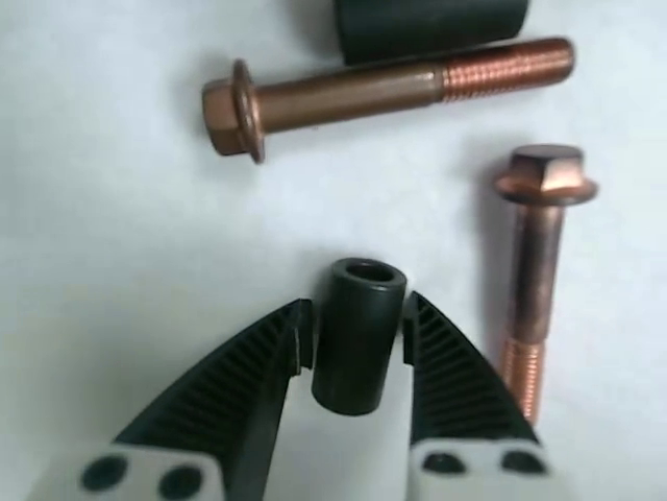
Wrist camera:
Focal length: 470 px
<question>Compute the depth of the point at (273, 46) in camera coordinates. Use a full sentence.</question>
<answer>The image puts the point at (273, 46) at a depth of 4.6 in.</answer>
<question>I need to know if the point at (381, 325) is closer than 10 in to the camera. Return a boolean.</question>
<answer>True</answer>
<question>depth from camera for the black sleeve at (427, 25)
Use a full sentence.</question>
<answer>Relative to the camera, the black sleeve at (427, 25) sits at a depth of 4.0 in.</answer>
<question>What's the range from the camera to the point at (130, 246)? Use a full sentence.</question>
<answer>The distance from the camera to the point at (130, 246) is 5.5 in.</answer>
